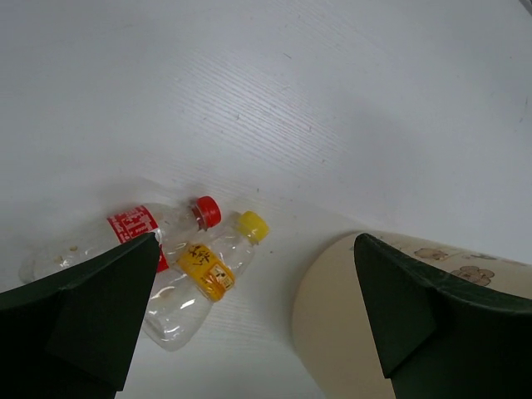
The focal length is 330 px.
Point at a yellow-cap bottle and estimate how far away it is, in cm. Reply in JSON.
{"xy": [209, 268], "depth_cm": 29.2}
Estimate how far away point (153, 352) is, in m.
0.33
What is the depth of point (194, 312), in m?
0.32
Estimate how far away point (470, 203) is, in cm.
51.8
